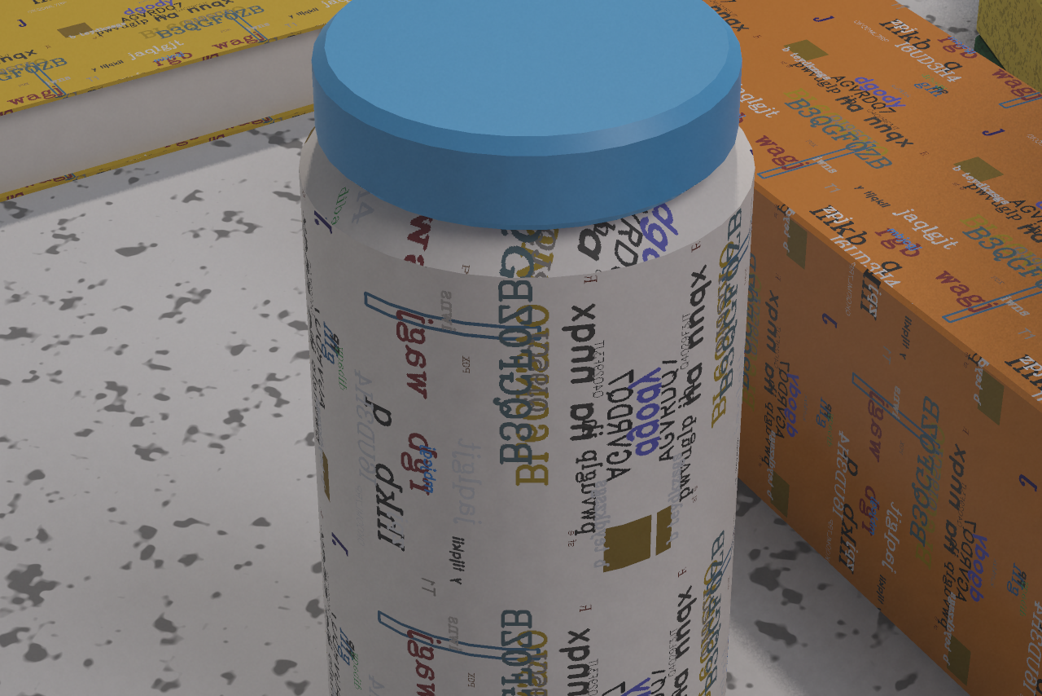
Say the depth of the spot at [573, 566]. Tell me briefly.
It's roughly 0.384 m from the lens.
So how far away from us is the jar at [527, 344] in this picture? Tell me briefly.
That's 0.361 m.
Which is at less depth: the spot at [951, 286] or the spot at [225, 67]? Tell me briefly.
Pretty sure it's the spot at [951, 286].
Which is at a greater distance from the camera, the spot at [400, 274] or the spot at [1016, 68]? Tell me briefly.
Farther: the spot at [1016, 68]
